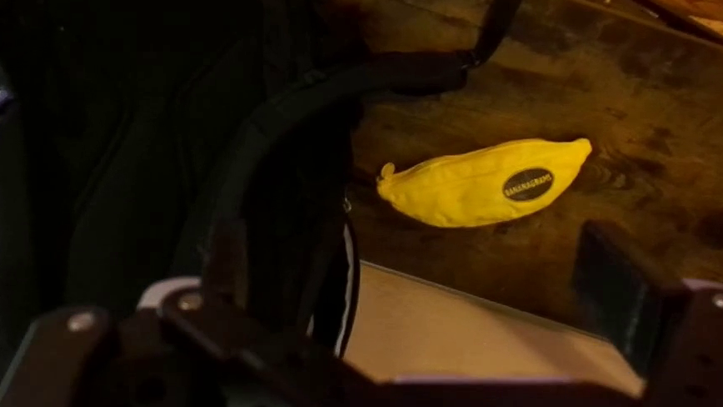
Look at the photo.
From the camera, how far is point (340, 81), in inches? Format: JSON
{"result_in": 21.8}
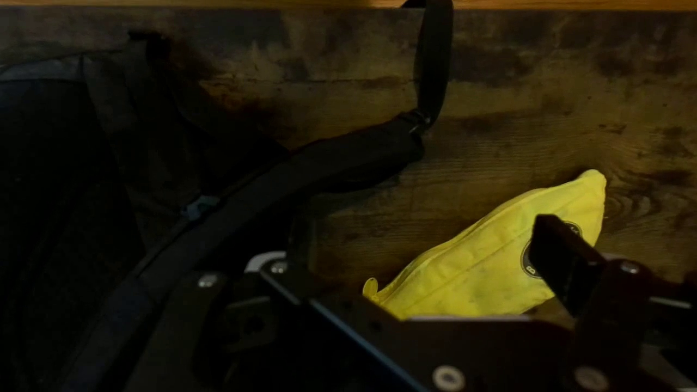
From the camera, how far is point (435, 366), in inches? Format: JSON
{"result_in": 2.8}
